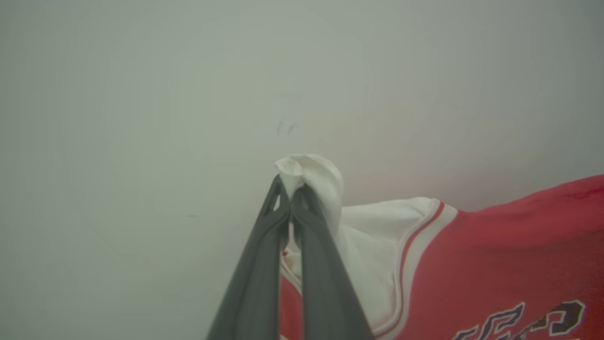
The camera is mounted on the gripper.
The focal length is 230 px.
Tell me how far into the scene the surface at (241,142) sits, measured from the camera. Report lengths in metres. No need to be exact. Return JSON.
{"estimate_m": 0.25}
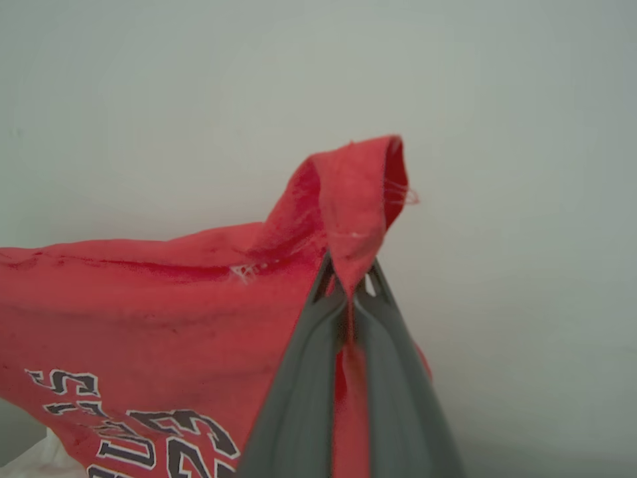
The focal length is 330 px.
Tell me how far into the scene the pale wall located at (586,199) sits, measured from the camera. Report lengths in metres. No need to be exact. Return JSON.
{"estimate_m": 0.20}
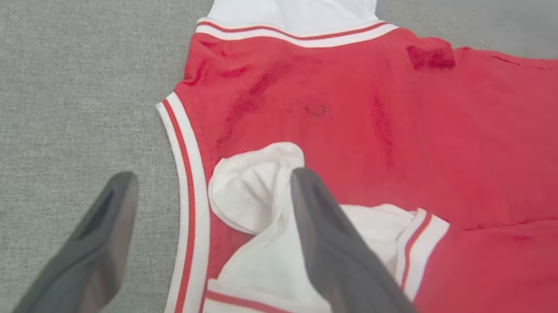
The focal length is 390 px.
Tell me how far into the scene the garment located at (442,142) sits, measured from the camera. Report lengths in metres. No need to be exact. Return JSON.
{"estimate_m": 0.28}
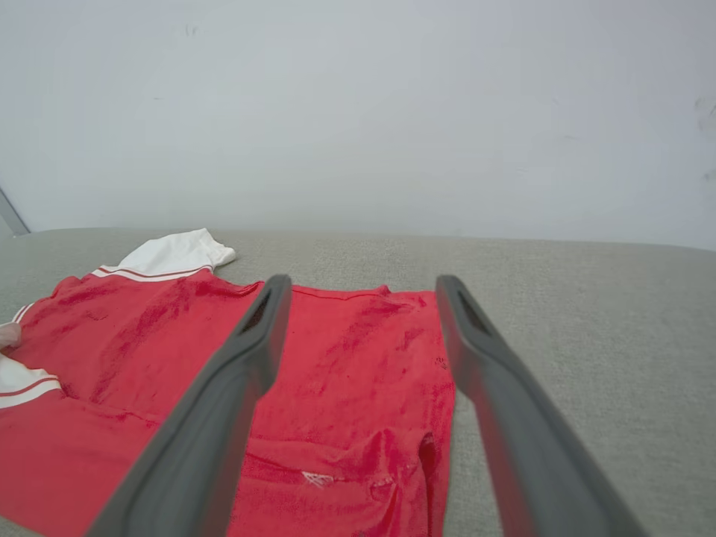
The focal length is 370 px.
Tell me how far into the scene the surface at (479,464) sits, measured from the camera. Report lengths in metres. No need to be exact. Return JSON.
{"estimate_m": 0.21}
